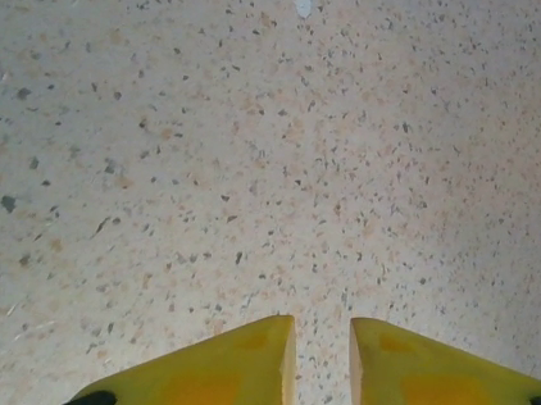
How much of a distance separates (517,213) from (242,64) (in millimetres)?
196

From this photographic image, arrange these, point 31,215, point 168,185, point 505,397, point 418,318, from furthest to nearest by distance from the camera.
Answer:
point 418,318
point 168,185
point 31,215
point 505,397

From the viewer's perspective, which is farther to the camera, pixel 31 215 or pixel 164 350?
pixel 164 350

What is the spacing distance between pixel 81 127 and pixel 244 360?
95mm

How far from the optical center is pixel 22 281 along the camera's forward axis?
0.140 metres

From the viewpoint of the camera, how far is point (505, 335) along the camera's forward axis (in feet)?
0.938

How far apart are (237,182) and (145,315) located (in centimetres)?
5.1

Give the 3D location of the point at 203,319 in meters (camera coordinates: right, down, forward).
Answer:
(-0.022, 0.039, 0.173)

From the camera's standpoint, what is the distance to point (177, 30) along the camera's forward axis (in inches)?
6.08

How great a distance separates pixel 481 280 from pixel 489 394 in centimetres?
21.9

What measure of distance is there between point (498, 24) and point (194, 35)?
17.8cm

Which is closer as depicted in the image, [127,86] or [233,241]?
[127,86]

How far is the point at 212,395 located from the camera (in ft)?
0.249

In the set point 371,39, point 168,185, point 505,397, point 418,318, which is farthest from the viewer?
point 418,318

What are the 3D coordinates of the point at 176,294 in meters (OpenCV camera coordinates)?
(-0.030, 0.029, 0.166)

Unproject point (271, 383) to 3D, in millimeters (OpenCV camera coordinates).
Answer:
(0, 24, 69)

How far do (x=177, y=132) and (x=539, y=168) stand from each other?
9.16 inches

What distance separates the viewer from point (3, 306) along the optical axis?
0.138m

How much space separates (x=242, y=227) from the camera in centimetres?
17.7

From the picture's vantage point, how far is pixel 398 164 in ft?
0.714

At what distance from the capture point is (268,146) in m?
0.179

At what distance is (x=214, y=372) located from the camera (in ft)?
0.243

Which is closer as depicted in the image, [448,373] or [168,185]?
[448,373]
